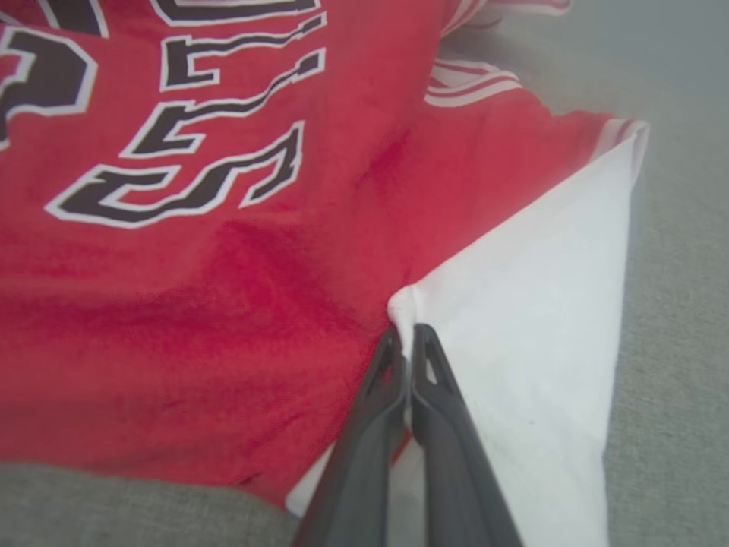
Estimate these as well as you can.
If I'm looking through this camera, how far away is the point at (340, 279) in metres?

0.089

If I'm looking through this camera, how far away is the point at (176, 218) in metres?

0.093

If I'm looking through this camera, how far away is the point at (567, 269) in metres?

0.111

